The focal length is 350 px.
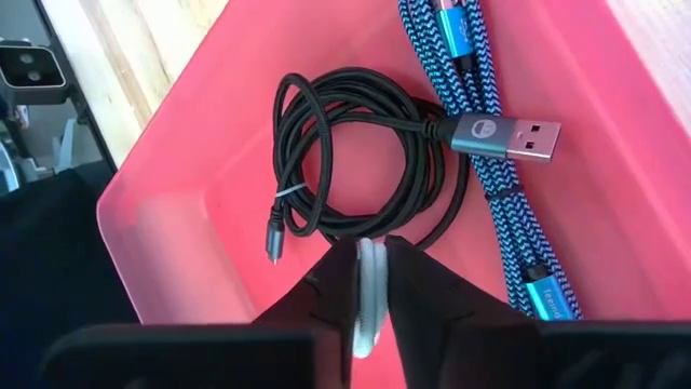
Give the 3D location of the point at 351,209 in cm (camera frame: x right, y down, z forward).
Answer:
(0.4, 0.9, 18.3)

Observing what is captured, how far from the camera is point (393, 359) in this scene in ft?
0.625

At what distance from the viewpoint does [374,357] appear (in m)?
0.197

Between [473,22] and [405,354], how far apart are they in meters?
0.111

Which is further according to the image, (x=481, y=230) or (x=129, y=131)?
(x=129, y=131)

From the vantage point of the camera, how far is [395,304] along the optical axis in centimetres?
9.2

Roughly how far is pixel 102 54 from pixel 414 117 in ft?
0.985

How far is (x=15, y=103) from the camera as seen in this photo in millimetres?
311

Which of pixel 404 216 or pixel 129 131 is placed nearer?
pixel 404 216

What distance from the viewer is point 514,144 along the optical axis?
0.342 feet

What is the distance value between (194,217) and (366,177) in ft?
0.493

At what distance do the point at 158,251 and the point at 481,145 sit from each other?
0.218 metres

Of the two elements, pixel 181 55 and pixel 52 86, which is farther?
pixel 52 86

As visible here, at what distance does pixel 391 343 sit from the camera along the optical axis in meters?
0.188

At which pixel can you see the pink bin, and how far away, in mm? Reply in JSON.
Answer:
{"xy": [205, 205], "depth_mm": 259}

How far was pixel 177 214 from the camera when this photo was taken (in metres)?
0.252

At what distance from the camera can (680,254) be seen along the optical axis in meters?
0.111

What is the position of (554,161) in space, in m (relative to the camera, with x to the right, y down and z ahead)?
(0.075, -0.011, 0.125)
